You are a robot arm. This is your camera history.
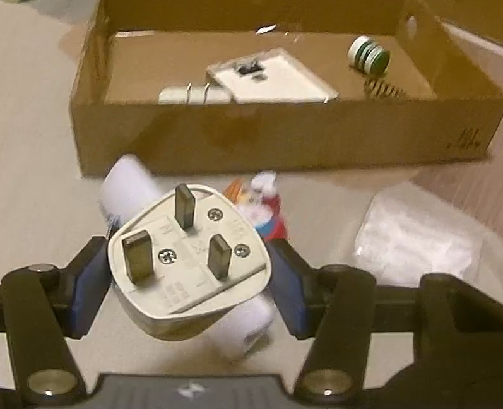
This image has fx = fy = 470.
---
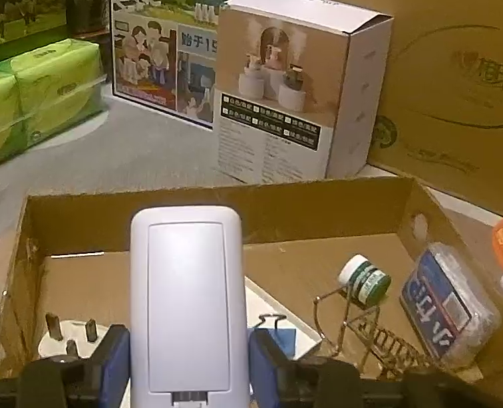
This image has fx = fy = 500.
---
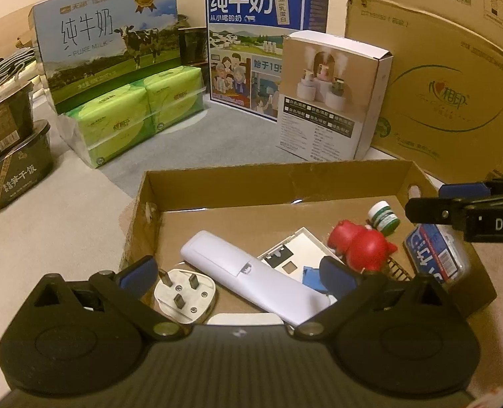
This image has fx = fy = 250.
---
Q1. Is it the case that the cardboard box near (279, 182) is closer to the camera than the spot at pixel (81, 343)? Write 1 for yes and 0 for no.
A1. 0

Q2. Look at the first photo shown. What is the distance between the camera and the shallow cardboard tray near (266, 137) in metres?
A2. 0.318

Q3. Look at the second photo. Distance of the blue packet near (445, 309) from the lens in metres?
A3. 0.333

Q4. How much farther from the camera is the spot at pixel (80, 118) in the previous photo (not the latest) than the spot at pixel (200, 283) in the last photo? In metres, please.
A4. 0.390

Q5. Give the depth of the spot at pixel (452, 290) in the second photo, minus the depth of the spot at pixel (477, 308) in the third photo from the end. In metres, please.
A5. 0.242

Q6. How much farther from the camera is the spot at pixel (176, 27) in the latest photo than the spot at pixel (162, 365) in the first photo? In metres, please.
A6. 0.137

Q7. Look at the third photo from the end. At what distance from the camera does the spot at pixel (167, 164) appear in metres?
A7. 0.323

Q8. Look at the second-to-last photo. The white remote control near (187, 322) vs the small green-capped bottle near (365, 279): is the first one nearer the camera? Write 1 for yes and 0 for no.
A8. 1

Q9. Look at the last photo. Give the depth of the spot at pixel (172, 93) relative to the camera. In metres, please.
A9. 0.400

